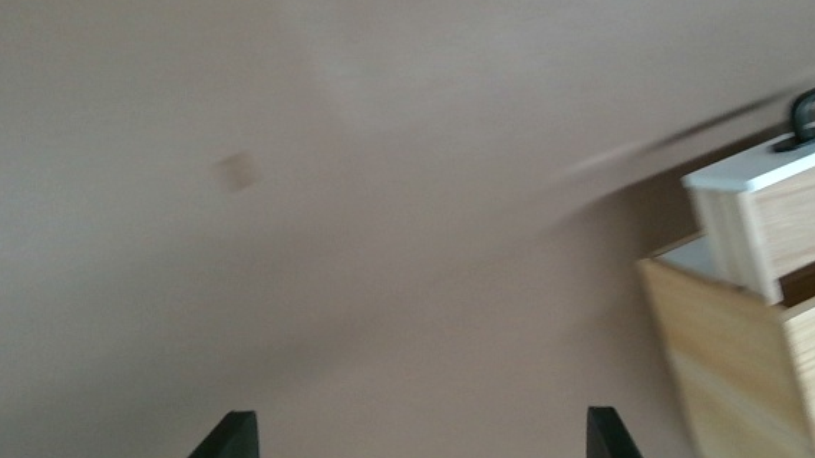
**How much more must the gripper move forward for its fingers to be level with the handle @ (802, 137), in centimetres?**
27.5

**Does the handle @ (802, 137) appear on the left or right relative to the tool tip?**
right

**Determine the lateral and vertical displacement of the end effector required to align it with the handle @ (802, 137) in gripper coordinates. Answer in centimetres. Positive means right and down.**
(27.6, -9.4)

